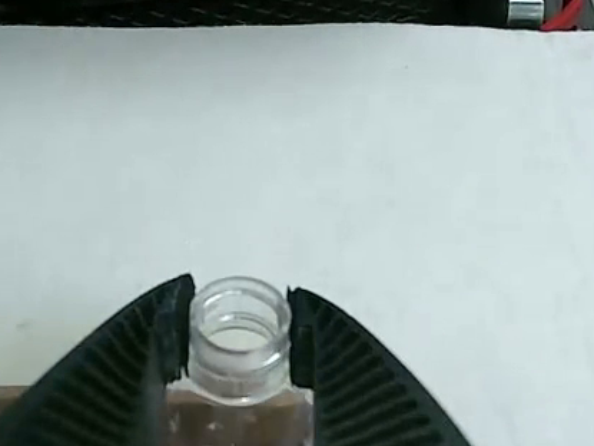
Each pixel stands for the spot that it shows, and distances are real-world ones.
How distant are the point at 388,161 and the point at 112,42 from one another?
171 millimetres

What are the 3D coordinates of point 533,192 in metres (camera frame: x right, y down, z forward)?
(0.103, -0.013, 0.289)

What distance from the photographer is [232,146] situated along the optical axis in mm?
307

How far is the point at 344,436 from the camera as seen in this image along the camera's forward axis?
95mm

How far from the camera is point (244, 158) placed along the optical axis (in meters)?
0.302

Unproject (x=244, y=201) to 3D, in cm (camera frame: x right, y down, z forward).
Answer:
(-2.4, -1.0, 28.7)

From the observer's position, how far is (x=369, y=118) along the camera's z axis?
31.8 centimetres

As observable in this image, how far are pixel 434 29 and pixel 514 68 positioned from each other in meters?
0.049

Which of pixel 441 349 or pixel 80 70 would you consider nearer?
pixel 441 349

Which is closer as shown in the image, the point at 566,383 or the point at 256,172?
the point at 566,383

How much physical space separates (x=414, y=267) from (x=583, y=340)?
2.60 inches

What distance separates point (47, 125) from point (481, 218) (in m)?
0.211

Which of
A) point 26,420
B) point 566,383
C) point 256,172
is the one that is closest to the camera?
point 26,420

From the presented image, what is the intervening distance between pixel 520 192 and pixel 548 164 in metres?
0.023

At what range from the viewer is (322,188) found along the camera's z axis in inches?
11.47

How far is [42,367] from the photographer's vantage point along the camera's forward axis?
0.775 feet

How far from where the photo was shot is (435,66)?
341 millimetres

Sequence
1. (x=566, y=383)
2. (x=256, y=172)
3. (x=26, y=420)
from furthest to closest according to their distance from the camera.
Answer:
(x=256, y=172) → (x=566, y=383) → (x=26, y=420)

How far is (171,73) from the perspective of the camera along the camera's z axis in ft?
1.114

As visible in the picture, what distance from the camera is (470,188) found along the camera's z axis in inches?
11.45

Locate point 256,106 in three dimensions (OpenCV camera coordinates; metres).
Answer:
(-0.020, -0.058, 0.324)

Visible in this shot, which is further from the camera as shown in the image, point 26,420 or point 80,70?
point 80,70

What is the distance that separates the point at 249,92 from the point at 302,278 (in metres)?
0.116
